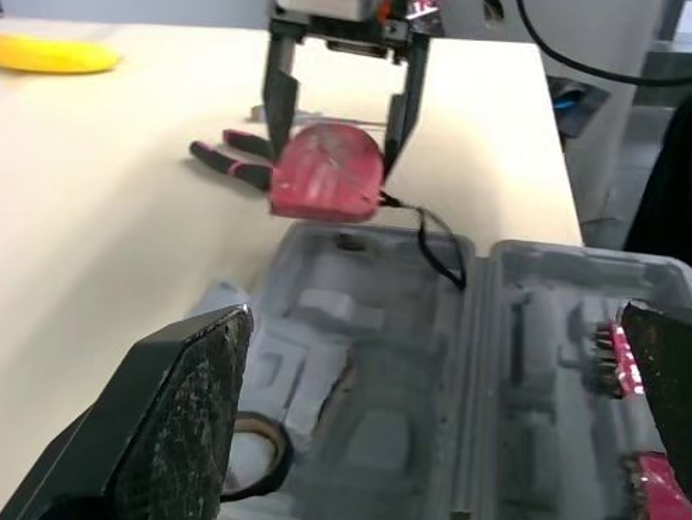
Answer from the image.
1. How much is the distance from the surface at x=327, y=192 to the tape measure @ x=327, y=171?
Around 1.2 cm, point to point.
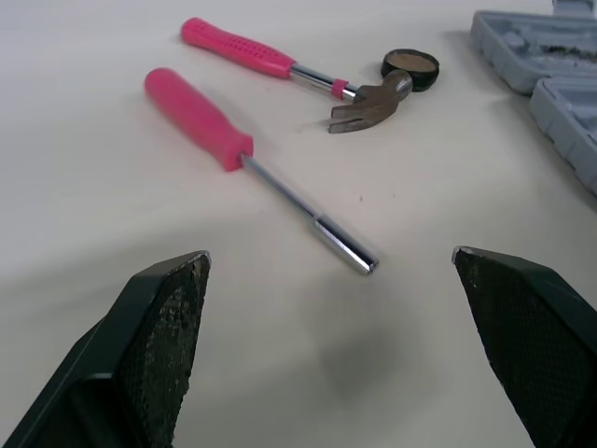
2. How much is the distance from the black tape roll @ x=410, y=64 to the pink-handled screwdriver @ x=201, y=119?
Around 14.7 cm, point to point.
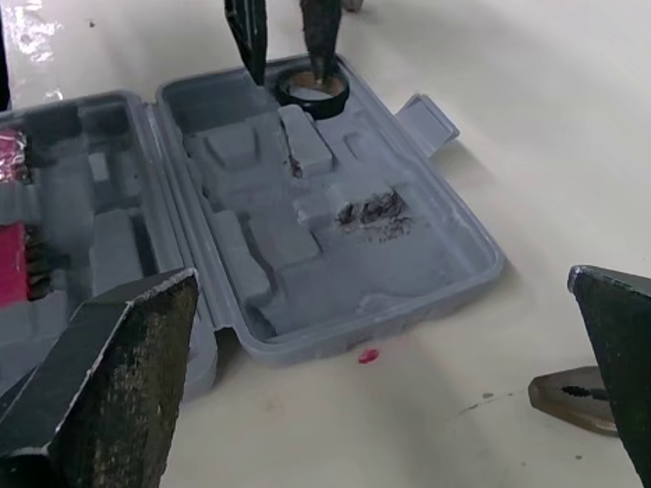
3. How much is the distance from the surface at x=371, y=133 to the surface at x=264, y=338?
Around 14.4 cm, point to point.
